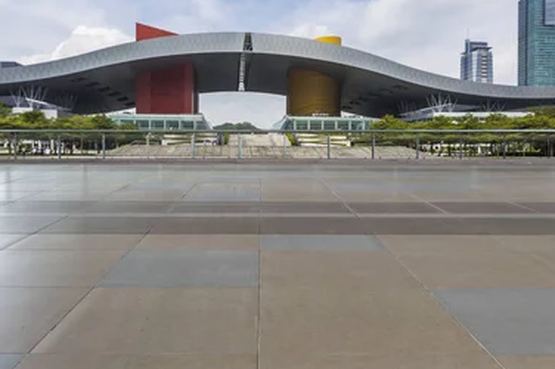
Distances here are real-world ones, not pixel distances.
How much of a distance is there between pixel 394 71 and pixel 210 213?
2760 inches

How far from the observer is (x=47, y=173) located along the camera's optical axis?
13531mm

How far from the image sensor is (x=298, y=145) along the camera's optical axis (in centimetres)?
2258

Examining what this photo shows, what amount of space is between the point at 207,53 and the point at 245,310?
2669 inches

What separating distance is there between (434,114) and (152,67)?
4554 cm

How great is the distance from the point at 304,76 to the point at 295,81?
1.94 metres

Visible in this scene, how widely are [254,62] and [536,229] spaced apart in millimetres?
70738

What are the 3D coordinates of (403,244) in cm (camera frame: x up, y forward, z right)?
(-65, 530, 140)

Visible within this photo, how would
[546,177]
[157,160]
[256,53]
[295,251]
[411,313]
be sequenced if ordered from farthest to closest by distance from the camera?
[256,53] → [157,160] → [546,177] → [295,251] → [411,313]

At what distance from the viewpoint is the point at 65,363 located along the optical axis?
8.24 feet

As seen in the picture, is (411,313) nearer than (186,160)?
Yes

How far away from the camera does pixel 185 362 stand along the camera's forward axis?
2554 millimetres

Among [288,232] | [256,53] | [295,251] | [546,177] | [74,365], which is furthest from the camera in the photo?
[256,53]

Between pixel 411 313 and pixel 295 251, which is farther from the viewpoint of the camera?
pixel 295 251

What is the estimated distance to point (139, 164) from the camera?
17798 mm

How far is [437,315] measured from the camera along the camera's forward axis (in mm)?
3282

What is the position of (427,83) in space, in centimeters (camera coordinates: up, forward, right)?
(1612, 7330, 2367)

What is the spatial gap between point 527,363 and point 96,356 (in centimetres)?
233

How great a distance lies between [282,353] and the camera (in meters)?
2.68

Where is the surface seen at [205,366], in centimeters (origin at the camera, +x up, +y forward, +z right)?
(-96, 252, -38)

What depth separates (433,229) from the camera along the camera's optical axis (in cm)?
609

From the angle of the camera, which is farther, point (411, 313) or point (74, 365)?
point (411, 313)

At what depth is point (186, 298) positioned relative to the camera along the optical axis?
3499mm
